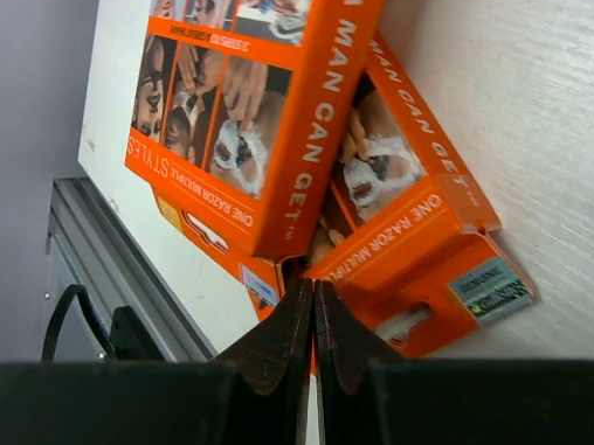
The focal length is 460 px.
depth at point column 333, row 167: 153 millimeters
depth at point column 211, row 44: 158 millimeters
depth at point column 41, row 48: 404 millimeters
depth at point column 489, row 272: 130 millimeters
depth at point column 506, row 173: 134 millimeters
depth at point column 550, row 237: 125 millimeters
